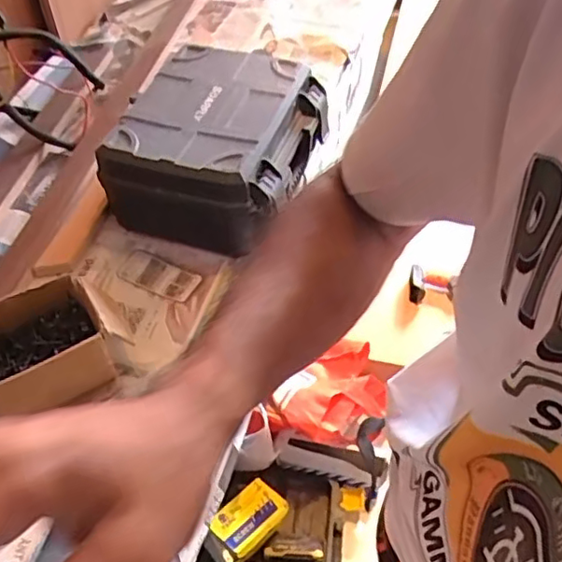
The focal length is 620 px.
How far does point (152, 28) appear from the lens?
1.162m

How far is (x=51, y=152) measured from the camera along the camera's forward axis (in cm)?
91.4

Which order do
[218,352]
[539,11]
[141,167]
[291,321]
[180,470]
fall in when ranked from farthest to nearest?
1. [141,167]
2. [291,321]
3. [218,352]
4. [539,11]
5. [180,470]

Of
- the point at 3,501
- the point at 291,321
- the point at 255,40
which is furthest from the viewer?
the point at 255,40

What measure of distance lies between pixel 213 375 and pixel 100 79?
0.897m

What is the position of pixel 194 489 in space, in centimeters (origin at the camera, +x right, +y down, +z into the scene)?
(-3.1, 7.5, 21.6)

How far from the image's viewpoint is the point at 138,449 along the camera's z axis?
211 mm

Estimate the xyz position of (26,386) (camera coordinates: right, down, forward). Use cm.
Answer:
(-24.8, 10.2, 58.4)

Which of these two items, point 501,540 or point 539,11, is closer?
point 539,11

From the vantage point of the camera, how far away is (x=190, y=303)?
2.407ft

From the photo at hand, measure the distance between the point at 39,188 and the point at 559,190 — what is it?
79.7 cm

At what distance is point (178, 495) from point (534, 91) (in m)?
0.204

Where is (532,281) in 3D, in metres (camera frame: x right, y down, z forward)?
(0.105, 0.001, 0.262)

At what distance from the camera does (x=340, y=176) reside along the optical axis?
40.4 centimetres

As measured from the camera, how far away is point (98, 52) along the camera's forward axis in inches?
42.26

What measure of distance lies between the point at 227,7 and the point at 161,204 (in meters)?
0.618

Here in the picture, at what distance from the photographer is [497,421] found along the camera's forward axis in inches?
11.84

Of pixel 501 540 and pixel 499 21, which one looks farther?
pixel 501 540

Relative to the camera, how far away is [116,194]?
2.539ft

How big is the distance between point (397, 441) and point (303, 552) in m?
0.885

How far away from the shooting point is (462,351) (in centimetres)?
37.8

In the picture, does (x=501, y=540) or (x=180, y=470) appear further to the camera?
(x=501, y=540)

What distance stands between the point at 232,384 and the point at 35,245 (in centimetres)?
61.4
